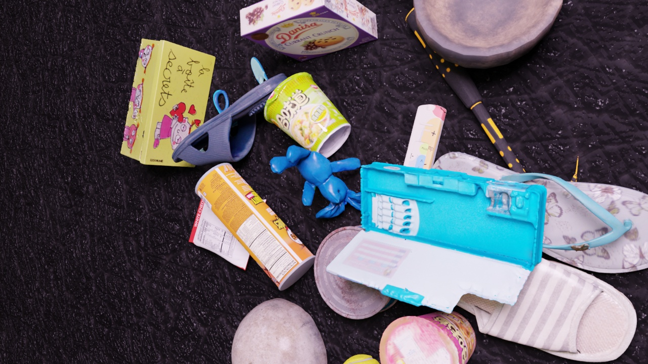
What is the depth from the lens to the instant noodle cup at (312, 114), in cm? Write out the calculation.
Edge pixels: (275, 88), (346, 140)
Actual size across the view ≈ 13.4 cm
Size in the image = √((346 − 275)² + (140 − 88)²) = 88 px
Focal length ≈ 460 px
Distance = focal length × actual size ÷ size in the image = 460 × 13.4 ÷ 88 = 70.0 cm
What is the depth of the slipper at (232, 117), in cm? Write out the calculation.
Edge pixels: (172, 158), (286, 77)
Actual size across the view ≈ 23.6 cm
Size in the image = √((286 − 172)² + (158 − 77)²) = 140 px
Distance = focal length × actual size ÷ size in the image = 460 × 23.6 ÷ 140 = 77.5 cm
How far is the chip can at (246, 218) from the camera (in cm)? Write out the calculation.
Edge pixels: (209, 169), (301, 277)
Actual size across the view ≈ 22.7 cm
Size in the image = √((301 − 209)² + (277 − 169)²) = 142 px
Distance = focal length × actual size ÷ size in the image = 460 × 22.7 ÷ 142 = 73.5 cm
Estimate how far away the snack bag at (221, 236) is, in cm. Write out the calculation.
Edge pixels: (196, 213), (245, 269)
Actual size across the view ≈ 13.3 cm
Size in the image = √((245 − 196)² + (269 − 213)²) = 74 px
Distance = focal length × actual size ÷ size in the image = 460 × 13.3 ÷ 74 = 82.7 cm
